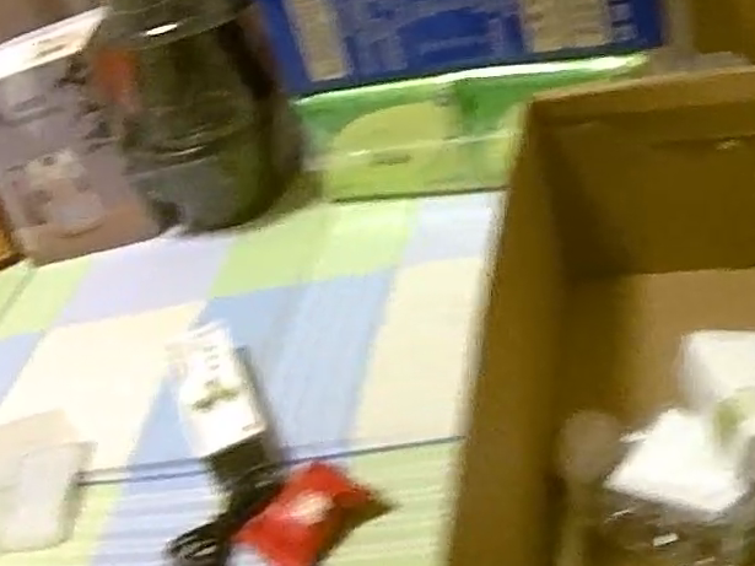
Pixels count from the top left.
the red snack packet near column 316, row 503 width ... 3.7 cm
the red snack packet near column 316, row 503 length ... 5.7 cm
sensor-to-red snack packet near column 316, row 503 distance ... 42.8 cm
